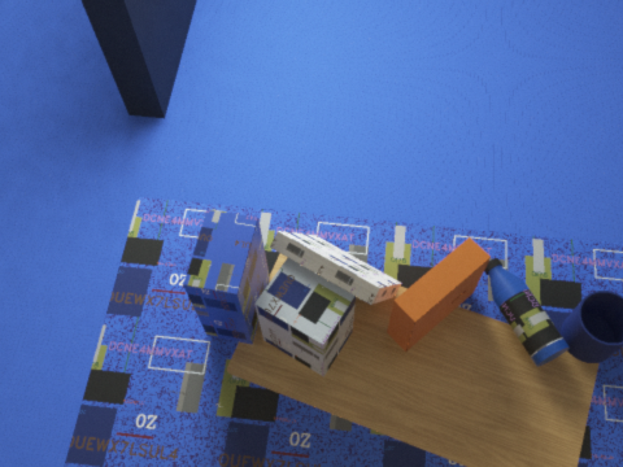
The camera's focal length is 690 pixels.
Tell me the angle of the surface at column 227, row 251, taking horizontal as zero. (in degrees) 0
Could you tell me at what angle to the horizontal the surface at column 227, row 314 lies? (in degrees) 90
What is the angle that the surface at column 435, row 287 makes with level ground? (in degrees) 0
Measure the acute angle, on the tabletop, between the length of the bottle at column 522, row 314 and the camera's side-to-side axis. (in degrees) 64
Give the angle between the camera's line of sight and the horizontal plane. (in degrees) 63
